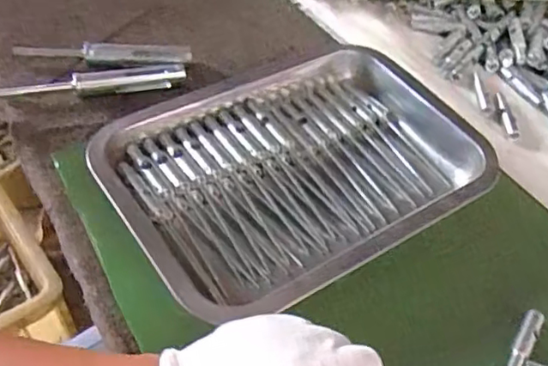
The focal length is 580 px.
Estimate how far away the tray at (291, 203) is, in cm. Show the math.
Edge pixels: (146, 257), (433, 94)
Actual size ≈ 23.8 cm
Apparent size = √((433 − 146)² + (257 − 94)²) = 330 px
Depth = focal length × actual size ÷ apparent size = 580 × 23.8 ÷ 330 = 41.8 cm
